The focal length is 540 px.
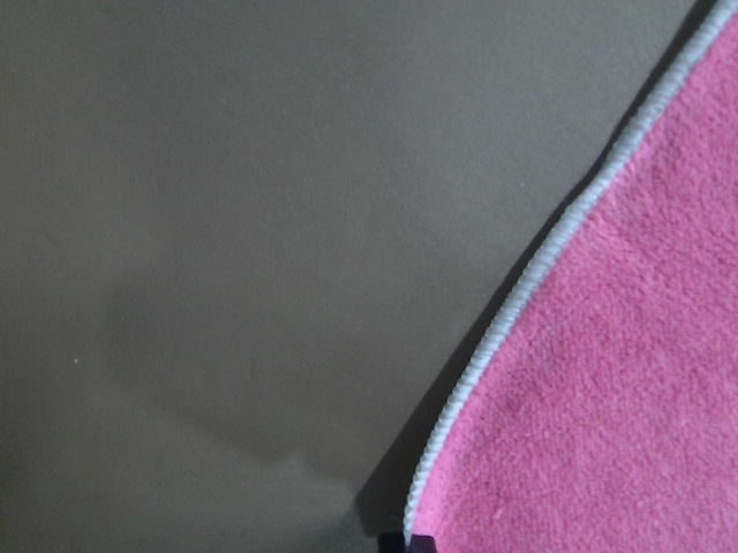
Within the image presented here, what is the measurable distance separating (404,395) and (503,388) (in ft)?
0.100

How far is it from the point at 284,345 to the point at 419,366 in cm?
4.2

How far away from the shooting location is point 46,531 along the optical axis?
0.168m

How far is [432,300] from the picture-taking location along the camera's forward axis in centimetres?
16.5

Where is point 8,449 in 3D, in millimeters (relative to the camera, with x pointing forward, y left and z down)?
(165, 111, 53)

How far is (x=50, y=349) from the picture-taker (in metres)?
0.162

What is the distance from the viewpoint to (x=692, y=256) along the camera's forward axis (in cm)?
16.2

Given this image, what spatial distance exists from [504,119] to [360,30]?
0.049 metres

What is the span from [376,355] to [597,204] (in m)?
0.081

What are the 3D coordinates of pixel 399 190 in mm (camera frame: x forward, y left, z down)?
(161, -9, -27)

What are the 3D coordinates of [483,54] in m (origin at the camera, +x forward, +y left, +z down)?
(0.157, -0.033, -0.066)

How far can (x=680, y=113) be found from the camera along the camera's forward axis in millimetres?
158

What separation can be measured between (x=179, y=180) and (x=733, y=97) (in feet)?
0.546

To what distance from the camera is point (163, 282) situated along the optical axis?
0.529 ft

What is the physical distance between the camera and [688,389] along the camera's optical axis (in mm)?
166

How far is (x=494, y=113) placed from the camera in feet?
0.522

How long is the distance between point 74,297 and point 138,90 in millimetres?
64

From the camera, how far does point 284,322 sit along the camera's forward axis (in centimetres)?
16.4
